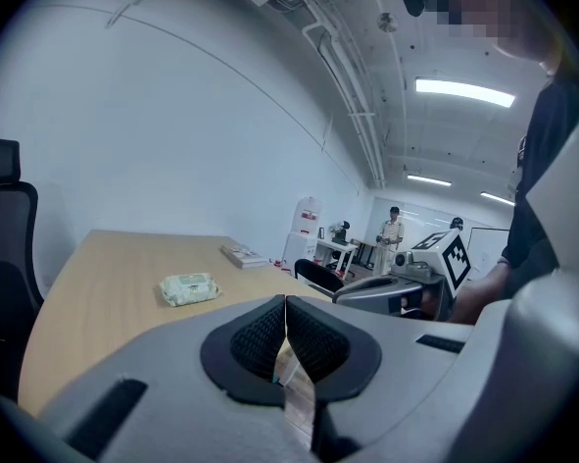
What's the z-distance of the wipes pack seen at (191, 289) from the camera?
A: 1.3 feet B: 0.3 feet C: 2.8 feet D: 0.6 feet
A: 1.3 feet

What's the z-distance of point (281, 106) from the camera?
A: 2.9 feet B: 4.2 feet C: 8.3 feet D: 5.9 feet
B: 4.2 feet

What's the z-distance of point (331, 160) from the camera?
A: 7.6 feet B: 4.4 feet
A: 7.6 feet

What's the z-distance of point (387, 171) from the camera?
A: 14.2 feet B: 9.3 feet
A: 14.2 feet

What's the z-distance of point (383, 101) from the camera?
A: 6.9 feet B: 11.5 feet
A: 6.9 feet

